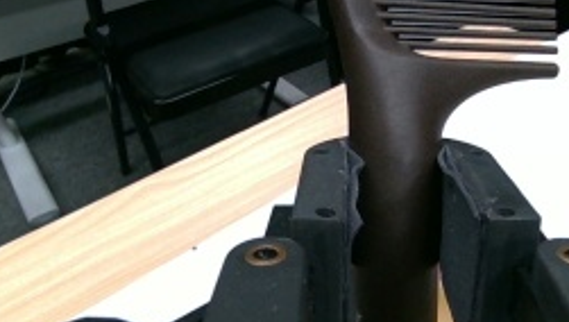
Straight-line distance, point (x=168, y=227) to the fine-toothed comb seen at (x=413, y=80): 24.7 cm.
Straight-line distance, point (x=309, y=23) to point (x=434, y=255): 99.5 cm.
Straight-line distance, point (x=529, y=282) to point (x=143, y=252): 26.3 cm.
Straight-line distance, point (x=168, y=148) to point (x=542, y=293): 147.6 cm.
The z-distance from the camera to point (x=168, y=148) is 149.5 cm.
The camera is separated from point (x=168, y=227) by 31.7 cm.
